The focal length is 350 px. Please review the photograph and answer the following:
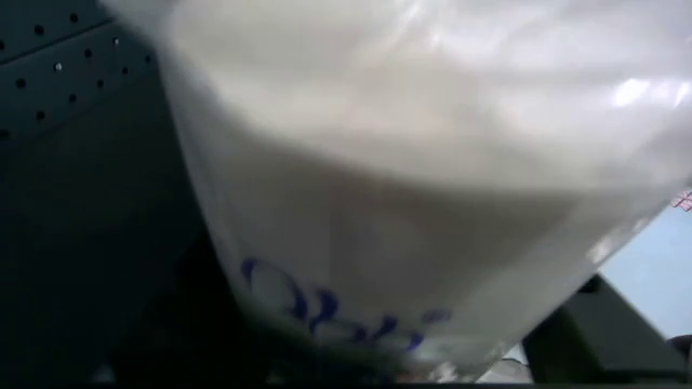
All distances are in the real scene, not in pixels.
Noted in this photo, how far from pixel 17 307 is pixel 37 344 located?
0.98 inches

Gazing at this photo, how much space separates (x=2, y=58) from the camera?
21.7cm

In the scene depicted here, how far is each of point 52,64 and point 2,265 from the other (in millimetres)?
142

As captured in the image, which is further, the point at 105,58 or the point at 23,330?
the point at 105,58

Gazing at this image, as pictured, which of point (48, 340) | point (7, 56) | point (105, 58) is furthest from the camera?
point (105, 58)

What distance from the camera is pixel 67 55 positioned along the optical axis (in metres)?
0.25

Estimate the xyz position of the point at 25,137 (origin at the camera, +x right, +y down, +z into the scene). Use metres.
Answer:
(-0.222, -0.043, 0.240)

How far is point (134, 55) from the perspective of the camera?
29.8 cm

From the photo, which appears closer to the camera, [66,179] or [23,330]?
[23,330]

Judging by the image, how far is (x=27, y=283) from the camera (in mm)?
186

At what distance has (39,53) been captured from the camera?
9.20 inches

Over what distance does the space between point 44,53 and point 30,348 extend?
0.19 meters

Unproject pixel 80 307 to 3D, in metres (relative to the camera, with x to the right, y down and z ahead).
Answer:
(-0.140, 0.056, 0.182)

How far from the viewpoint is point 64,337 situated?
173mm

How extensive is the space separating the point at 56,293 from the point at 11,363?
0.04m

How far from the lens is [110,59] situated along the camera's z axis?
28.1 centimetres

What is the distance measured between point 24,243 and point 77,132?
0.10 m

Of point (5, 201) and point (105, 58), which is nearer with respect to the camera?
point (5, 201)

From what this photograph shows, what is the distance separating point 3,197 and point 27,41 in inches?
4.02

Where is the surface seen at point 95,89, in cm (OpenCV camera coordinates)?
(-19.7, -8.7, 27.4)

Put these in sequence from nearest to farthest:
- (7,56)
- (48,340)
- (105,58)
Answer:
(48,340)
(7,56)
(105,58)

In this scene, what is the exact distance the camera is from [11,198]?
0.22 metres

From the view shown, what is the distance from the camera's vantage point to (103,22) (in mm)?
269
